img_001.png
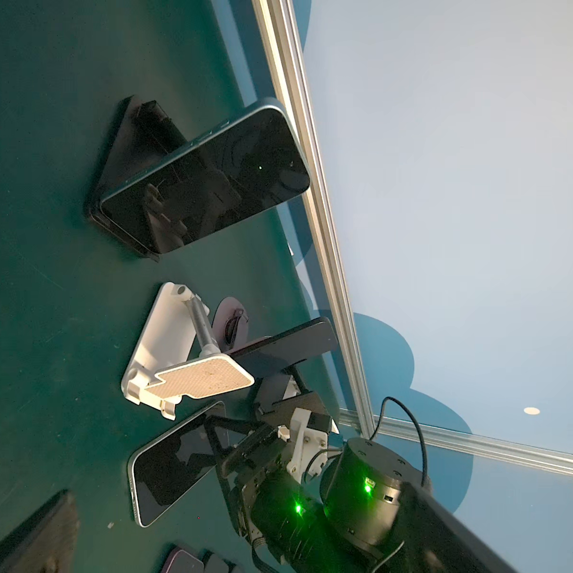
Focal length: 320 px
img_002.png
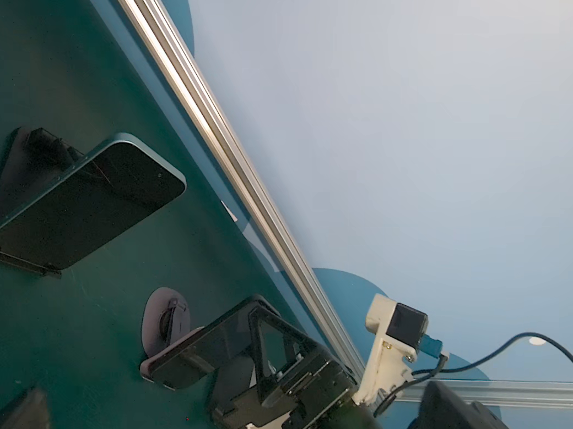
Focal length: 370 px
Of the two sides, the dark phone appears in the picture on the left.
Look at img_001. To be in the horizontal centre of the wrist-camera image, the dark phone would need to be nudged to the right.
